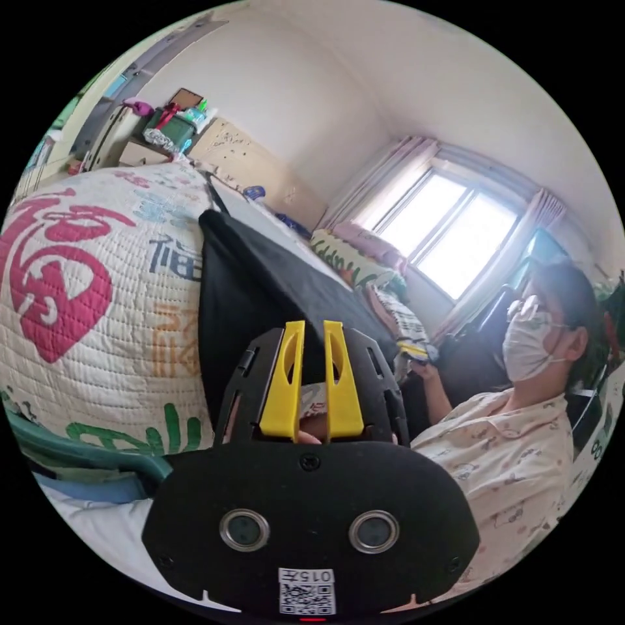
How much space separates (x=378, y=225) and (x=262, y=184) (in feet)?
6.115

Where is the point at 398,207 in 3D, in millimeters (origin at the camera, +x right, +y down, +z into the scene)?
(1308, -1765, 2416)

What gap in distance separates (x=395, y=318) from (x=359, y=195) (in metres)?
2.434

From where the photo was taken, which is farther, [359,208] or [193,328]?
[359,208]

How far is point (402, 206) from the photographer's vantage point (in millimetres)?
2397

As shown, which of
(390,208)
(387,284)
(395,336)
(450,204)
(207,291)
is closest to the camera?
(207,291)

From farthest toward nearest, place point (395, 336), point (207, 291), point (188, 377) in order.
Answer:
point (395, 336) → point (207, 291) → point (188, 377)

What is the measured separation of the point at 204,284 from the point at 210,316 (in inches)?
1.70

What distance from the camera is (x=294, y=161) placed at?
213.8 centimetres

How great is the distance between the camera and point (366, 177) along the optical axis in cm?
236.3

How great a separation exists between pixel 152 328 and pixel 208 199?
651 mm

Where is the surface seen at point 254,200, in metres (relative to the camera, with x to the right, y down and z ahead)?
(-0.836, -1.613, 2.107)

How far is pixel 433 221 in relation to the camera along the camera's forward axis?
208.0 centimetres

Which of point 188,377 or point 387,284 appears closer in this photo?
point 188,377

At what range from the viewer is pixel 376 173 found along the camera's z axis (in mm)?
2258

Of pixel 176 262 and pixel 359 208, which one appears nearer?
pixel 176 262

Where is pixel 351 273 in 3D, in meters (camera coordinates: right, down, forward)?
(0.322, -0.406, 1.579)

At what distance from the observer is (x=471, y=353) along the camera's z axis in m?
0.887

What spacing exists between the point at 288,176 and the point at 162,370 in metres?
3.091

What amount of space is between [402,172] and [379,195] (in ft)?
1.830

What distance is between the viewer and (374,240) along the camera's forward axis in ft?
5.573

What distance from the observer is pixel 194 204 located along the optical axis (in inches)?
15.63

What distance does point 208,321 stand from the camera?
18.4 centimetres
